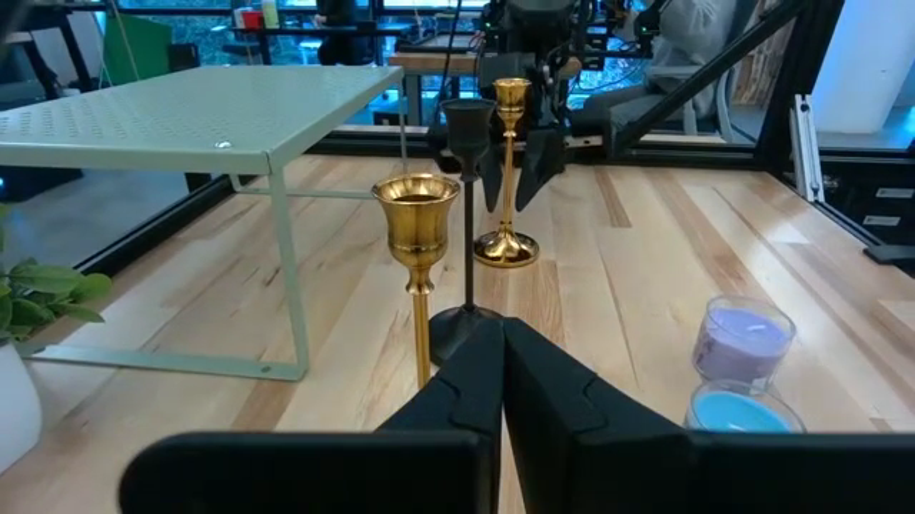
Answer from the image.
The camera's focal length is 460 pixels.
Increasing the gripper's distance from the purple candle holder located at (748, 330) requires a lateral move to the left.
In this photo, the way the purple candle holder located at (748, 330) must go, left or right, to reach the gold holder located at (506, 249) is left.
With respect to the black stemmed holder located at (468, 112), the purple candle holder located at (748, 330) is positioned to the right in the frame.
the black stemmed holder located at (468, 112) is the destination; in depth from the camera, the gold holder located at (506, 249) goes closer
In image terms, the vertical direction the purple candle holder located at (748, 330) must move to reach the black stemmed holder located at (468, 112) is up.
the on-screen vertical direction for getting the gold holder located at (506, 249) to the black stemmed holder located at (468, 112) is up
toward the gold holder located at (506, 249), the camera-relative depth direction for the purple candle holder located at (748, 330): farther
